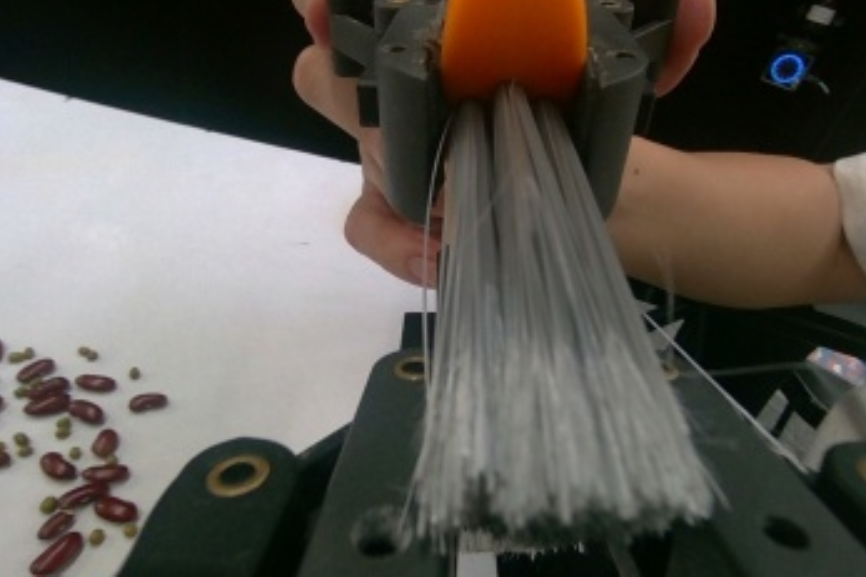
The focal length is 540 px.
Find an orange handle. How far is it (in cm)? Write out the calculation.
Position in the image: (515, 23)
Opposite edges: (442, 38), (585, 38)
Span in the image = 585 − 442 = 143 px
Real span ≈ 2.3 cm
Distance = focal length × real span ÷ span in the image = 540 × 2.3 ÷ 143 = 8.7 cm
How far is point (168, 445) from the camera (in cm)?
23.2
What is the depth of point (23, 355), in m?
0.248
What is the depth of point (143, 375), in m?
0.259
